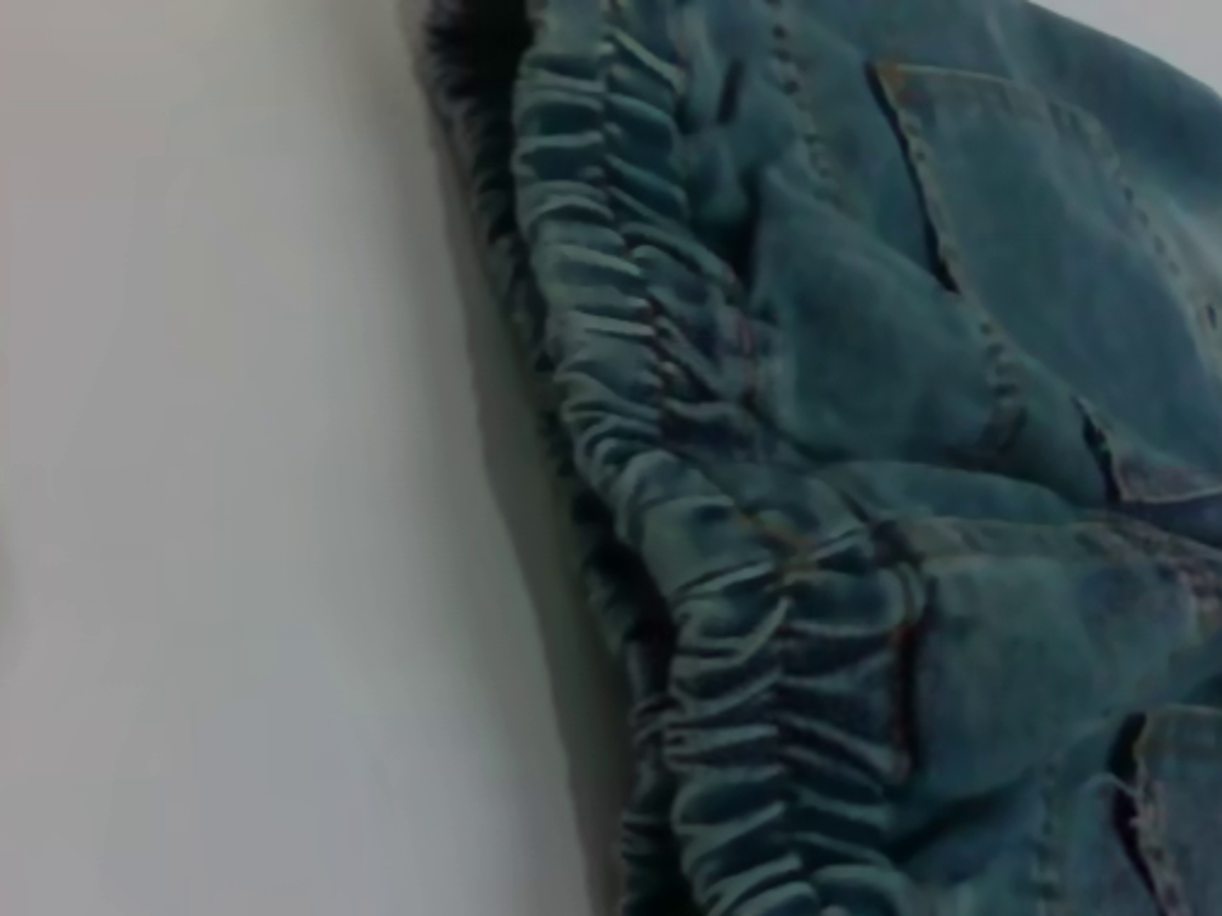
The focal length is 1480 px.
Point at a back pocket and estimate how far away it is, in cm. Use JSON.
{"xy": [1050, 244], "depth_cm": 35.9}
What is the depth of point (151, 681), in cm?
18.9
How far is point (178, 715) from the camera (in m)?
0.190
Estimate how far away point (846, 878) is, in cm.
21.7
